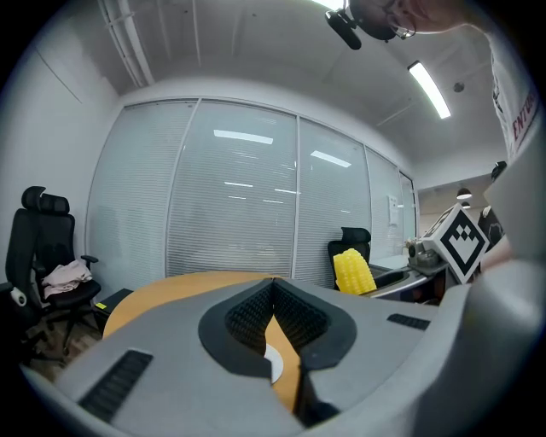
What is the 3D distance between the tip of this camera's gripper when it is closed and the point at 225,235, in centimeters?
93.6

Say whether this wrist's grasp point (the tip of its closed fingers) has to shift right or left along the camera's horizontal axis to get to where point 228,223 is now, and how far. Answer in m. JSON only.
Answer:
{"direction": "left", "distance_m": 0.355}

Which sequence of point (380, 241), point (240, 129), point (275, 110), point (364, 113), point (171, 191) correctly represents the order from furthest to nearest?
point (364, 113) > point (380, 241) > point (275, 110) > point (240, 129) > point (171, 191)

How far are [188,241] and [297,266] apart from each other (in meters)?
0.927

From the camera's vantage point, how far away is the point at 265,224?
1.050m

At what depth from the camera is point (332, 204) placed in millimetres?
1235

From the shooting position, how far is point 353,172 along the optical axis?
4.503 ft

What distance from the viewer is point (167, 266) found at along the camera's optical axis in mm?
824

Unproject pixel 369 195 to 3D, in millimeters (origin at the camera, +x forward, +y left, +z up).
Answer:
(1425, -1258, 284)

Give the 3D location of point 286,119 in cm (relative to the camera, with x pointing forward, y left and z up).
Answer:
(119.7, -14.8, 105.1)

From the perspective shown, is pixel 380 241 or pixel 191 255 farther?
pixel 380 241

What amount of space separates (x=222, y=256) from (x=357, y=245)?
4.089ft

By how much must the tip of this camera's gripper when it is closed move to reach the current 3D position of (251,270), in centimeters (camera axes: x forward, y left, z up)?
(88.1, 18.0, -37.8)

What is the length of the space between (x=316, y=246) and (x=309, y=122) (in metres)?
1.377

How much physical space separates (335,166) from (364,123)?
140.1 cm

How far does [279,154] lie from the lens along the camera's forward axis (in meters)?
1.133

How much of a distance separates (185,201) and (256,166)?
649 mm

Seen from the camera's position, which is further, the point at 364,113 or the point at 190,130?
the point at 364,113

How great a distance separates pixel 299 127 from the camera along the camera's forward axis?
3.993 ft

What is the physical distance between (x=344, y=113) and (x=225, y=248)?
7.934 ft

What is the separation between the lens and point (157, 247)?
81.1cm

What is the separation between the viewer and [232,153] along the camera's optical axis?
1024 mm

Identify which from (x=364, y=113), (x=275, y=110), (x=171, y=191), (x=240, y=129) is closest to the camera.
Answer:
(x=171, y=191)

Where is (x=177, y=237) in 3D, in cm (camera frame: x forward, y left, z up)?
(86.4, 74.3, -16.2)

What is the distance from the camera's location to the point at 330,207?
1.224 metres

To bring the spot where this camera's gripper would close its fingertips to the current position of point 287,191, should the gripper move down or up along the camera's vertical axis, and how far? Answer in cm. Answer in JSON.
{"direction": "up", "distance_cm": 27.8}

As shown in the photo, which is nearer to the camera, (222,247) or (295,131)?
(222,247)
